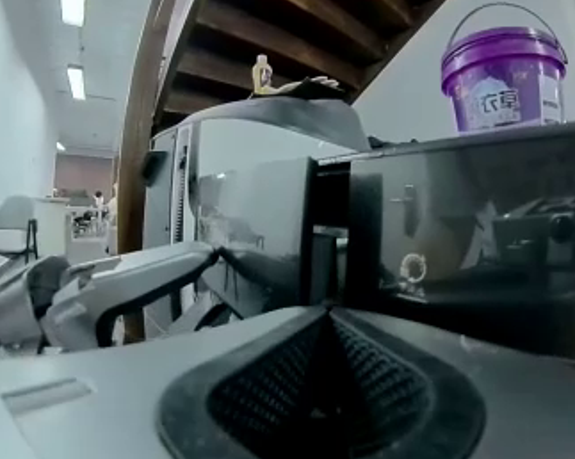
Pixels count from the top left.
Is the spot at pixel [417, 6] out past 100 inches from the camera? Answer: No.
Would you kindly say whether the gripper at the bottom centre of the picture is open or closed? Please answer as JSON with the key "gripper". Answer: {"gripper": "closed"}
Out of the spot at pixel [410, 75] and the spot at pixel [150, 177], which is closer in? Answer: spot at pixel [150, 177]
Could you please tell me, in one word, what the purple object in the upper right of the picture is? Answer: Bucket
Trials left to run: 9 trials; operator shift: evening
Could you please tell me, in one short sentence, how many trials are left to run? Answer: There are 9 trials left to run.
The purple bucket at pixel [504, 75] or the spot at pixel [570, 77], farther from camera? Answer: spot at pixel [570, 77]
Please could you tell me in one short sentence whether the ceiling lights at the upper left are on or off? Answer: The ceiling lights are on.
how much behind the spot at pixel [241, 287] is the spot at pixel [501, 31]
Measure in inches. Answer: 1.0
